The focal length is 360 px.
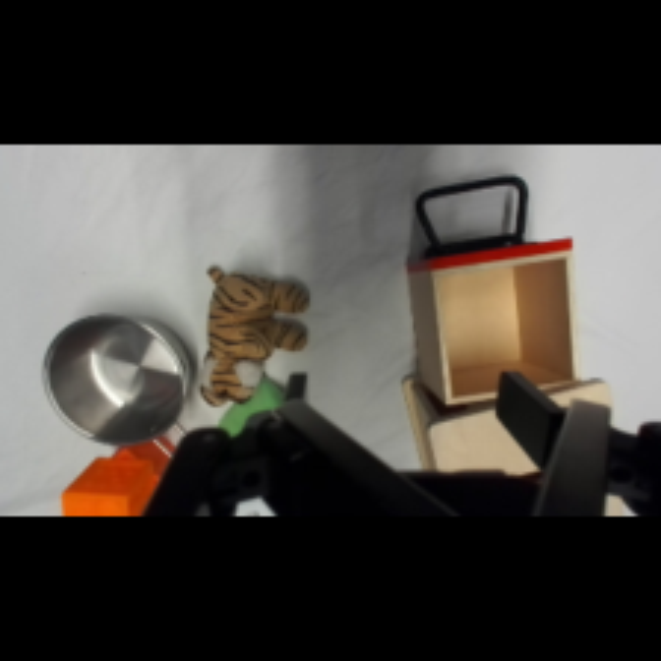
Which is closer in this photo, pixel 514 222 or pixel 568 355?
pixel 568 355

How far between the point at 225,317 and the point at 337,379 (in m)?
0.145

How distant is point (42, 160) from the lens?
0.340m

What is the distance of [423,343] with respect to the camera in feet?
1.169

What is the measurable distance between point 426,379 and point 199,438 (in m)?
0.295

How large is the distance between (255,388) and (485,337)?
248 mm

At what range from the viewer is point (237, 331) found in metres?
0.322

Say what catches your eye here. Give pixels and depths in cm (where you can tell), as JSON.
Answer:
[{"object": "metal bowl", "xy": [116, 376], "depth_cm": 39.3}, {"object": "toy tiger", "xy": [249, 334], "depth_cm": 31.9}, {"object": "green block", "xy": [255, 408]}, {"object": "orange block", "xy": [125, 482], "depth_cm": 33.1}, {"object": "box", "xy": [458, 435], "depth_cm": 30.1}, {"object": "drawer", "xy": [500, 326], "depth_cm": 38.2}]

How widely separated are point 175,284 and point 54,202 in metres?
0.136

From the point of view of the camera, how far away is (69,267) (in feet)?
1.193

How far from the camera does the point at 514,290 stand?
374 mm

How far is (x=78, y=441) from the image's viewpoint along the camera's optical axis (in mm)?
408

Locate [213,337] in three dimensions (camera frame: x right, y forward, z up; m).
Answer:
(-0.109, 0.331, -0.003)

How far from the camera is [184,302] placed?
1.232 ft

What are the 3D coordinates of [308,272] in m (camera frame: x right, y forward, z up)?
(-0.025, 0.373, 0.065)

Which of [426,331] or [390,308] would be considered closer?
[426,331]

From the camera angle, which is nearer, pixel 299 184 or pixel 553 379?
pixel 553 379

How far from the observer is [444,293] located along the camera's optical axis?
374 mm
